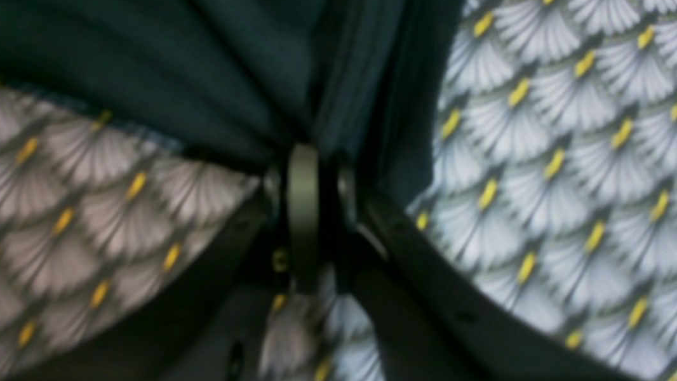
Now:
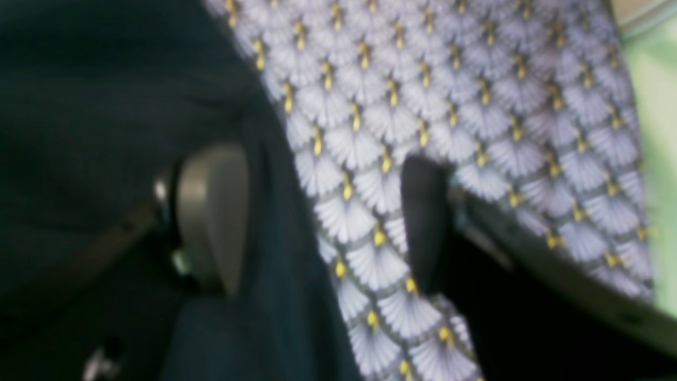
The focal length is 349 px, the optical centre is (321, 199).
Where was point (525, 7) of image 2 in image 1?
out of view
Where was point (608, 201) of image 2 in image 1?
out of view
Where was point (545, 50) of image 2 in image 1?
out of view
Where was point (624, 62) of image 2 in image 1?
out of view
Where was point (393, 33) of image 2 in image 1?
out of view
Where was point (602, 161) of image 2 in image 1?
out of view
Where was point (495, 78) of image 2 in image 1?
out of view
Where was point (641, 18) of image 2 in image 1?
out of view
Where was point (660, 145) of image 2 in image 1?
out of view
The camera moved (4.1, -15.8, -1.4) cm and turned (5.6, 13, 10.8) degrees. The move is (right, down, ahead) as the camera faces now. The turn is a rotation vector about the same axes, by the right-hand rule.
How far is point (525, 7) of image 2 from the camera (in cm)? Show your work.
In image 1: out of view, so can't triangulate
Depth ≈ 21.7 cm
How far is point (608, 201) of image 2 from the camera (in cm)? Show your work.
In image 1: out of view, so can't triangulate
Depth ≈ 20.0 cm
